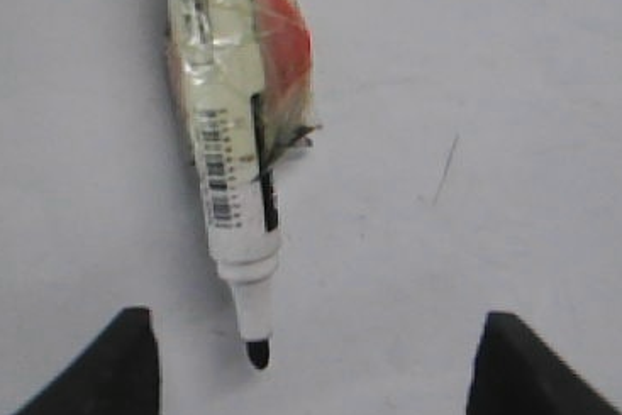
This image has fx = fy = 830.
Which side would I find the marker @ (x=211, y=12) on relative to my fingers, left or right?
left
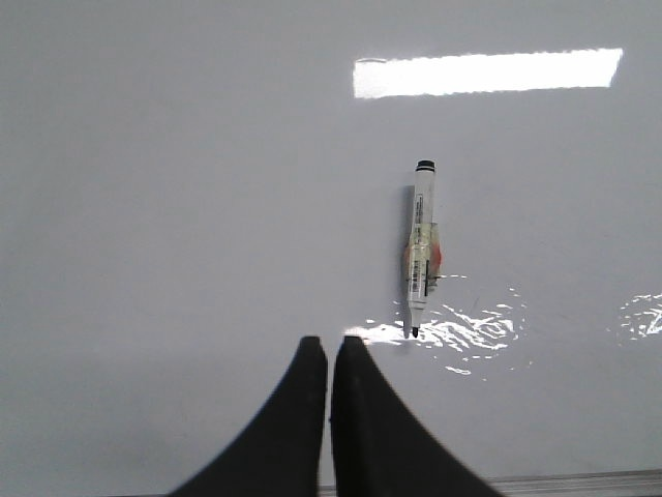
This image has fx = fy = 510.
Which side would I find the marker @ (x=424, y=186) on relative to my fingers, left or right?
right
